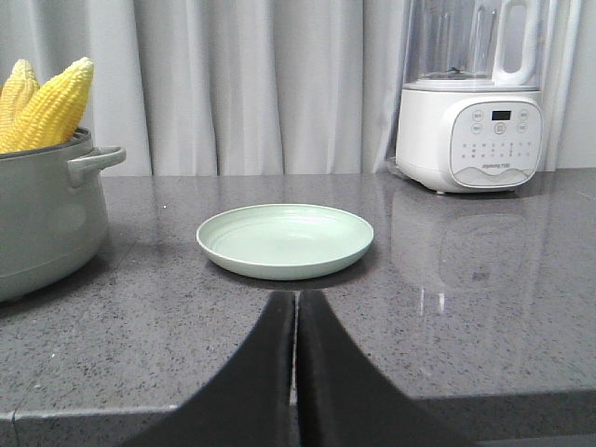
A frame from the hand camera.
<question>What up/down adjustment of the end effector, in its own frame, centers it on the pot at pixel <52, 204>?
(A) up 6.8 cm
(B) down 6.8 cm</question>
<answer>B</answer>
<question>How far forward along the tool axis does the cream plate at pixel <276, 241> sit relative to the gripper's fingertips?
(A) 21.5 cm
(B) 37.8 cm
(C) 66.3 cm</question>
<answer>B</answer>
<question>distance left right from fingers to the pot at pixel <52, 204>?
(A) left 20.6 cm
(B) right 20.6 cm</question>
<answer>A</answer>
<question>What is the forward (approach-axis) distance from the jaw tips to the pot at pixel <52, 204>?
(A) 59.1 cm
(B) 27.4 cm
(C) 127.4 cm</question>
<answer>B</answer>
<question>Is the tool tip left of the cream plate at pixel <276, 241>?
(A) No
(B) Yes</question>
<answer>A</answer>
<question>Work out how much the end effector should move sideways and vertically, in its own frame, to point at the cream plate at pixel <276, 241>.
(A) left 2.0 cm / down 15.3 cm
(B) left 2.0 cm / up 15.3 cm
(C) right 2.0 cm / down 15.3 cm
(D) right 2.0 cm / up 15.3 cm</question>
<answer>A</answer>
